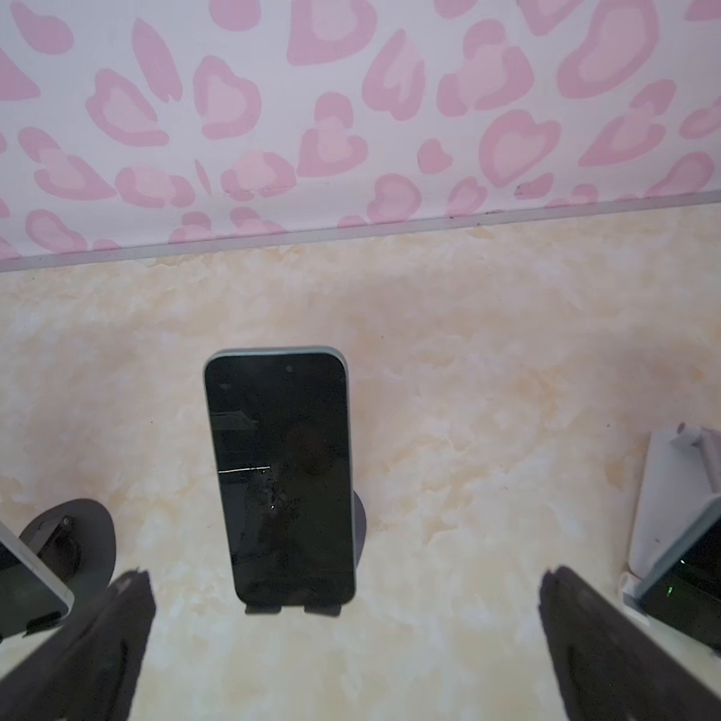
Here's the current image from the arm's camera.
The forward distance from the fingertips along the approach axis to the round-based phone stand near <71, 539> is 16.0 centimeters.
Compared with the fingertips, the round-based phone stand near <71, 539> sits off to the side by 20.5 centimeters left.
